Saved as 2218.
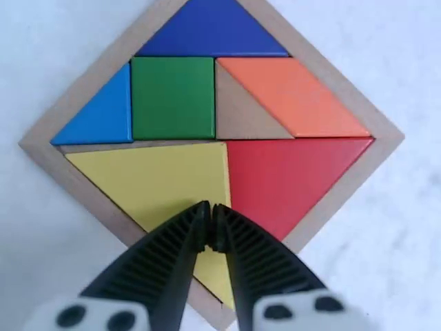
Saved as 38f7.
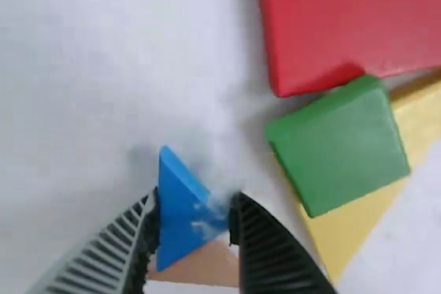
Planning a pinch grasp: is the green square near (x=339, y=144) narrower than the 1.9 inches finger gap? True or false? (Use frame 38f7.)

True.

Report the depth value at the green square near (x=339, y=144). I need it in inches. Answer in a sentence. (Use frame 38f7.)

It's 4.2 inches away.

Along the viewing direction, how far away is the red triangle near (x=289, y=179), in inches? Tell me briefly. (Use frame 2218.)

Roughly 5.4 inches.

